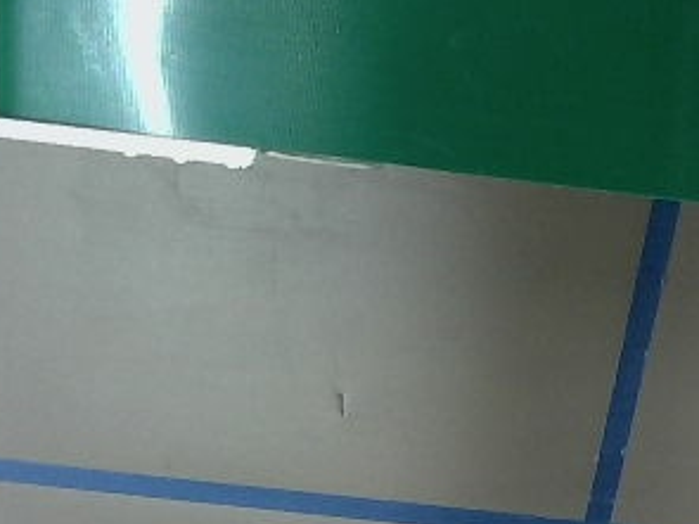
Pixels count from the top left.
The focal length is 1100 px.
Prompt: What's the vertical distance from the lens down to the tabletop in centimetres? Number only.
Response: 28.8

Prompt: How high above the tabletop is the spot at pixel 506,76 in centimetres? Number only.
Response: 0.0

